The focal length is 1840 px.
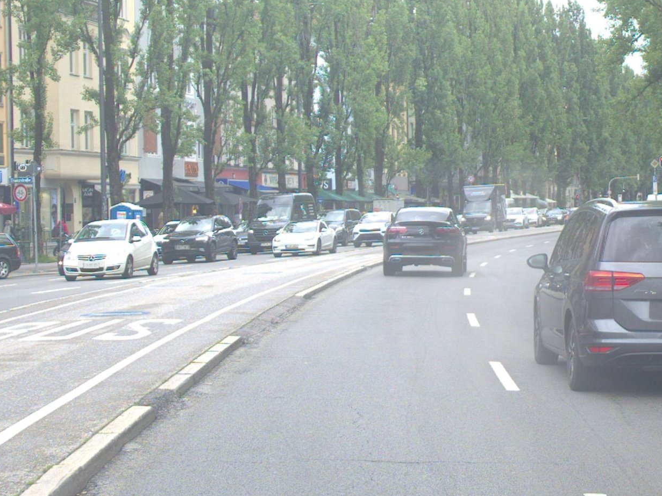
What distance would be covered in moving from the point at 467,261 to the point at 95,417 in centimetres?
2982

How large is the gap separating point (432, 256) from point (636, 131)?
84.8 ft

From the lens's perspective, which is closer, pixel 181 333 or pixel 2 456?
pixel 2 456

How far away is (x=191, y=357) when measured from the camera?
17815 millimetres

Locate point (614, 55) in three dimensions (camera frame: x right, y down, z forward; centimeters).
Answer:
(956, -644, 6178)

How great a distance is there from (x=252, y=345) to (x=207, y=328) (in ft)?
6.26

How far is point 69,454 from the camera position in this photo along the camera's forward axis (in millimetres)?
10618

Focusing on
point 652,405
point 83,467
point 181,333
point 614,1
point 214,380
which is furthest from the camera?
point 614,1

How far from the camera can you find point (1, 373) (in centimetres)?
1605

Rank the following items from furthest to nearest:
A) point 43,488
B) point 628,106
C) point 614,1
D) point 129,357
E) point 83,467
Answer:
point 628,106 → point 614,1 → point 129,357 → point 83,467 → point 43,488

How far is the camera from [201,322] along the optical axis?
2329 centimetres

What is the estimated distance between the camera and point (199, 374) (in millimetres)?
15962

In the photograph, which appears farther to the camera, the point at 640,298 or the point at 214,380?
the point at 214,380

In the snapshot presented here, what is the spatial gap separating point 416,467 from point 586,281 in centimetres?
519

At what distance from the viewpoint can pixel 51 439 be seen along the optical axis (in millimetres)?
11205

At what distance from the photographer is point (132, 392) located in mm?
14387

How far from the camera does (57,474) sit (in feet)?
31.9

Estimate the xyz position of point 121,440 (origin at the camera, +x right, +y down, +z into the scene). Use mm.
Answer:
(-1257, 1154, 11117)

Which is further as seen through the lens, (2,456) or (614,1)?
(614,1)

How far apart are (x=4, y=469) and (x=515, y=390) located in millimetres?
6546

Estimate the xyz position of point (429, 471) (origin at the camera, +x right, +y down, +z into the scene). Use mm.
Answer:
(566, 1276, 10617)

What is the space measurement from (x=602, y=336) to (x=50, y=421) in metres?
4.72

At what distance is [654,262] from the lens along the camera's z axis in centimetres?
1465
